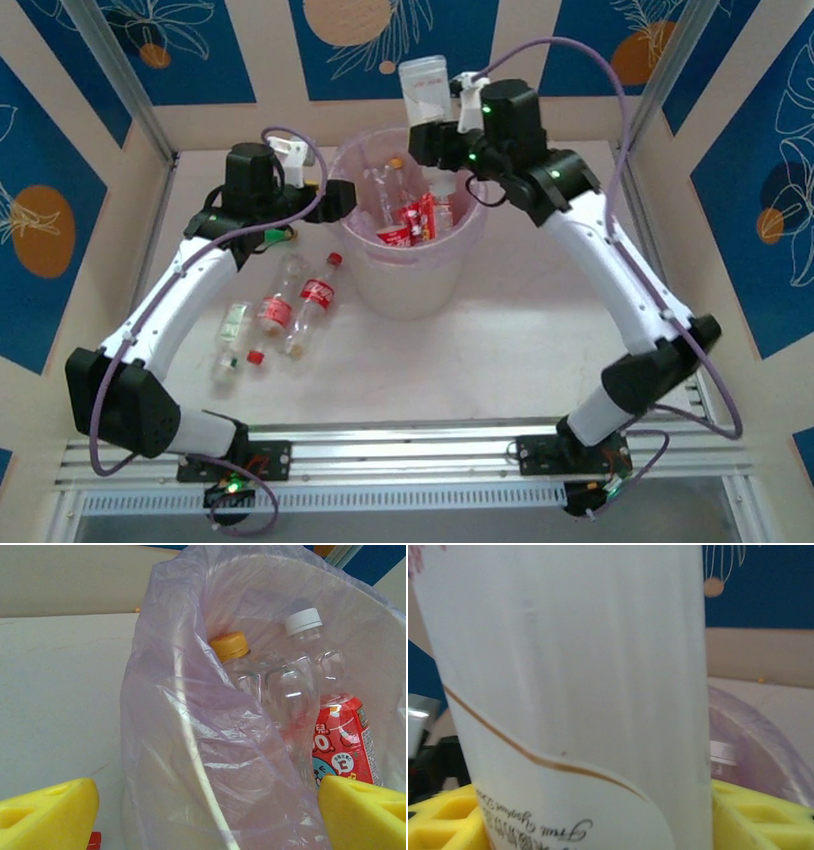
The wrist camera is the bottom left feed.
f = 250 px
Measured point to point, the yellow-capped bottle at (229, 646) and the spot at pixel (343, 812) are 14.9cm apart.
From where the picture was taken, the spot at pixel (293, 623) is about 22.6cm away.
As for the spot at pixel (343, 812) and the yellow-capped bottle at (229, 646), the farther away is the yellow-capped bottle at (229, 646).
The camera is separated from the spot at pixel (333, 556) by 67.1cm.
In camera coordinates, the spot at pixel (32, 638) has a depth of 39.3cm.
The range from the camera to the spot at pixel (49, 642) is 40.2cm.
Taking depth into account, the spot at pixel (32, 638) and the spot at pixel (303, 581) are 40.2cm apart.
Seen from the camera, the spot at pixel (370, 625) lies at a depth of 21.8cm.
